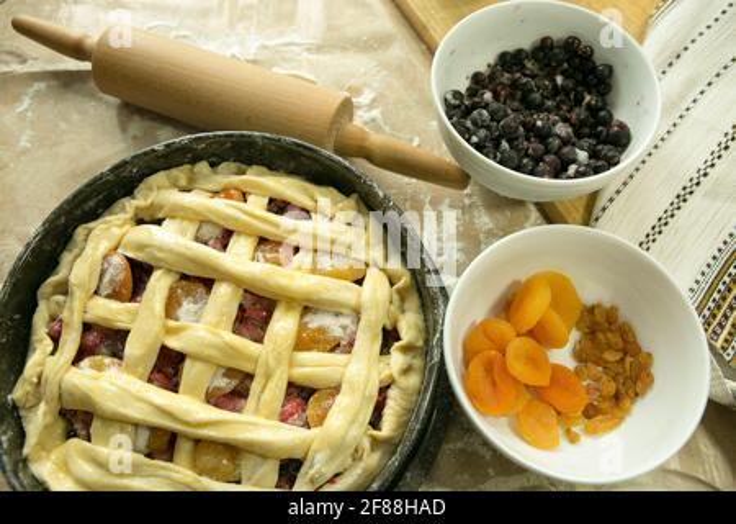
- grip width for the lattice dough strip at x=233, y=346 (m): 0.020
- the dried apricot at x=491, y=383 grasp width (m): 0.040
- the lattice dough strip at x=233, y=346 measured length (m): 0.184
